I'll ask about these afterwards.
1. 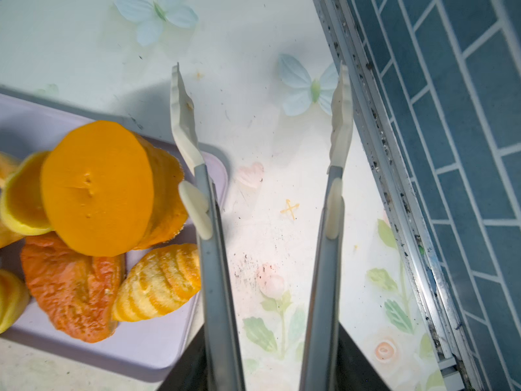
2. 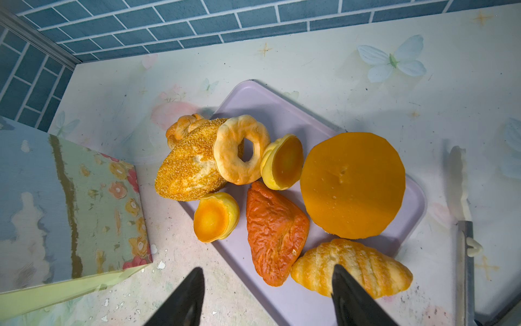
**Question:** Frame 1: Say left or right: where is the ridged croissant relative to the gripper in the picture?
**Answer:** Left

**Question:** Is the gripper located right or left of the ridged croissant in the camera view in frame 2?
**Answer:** Left

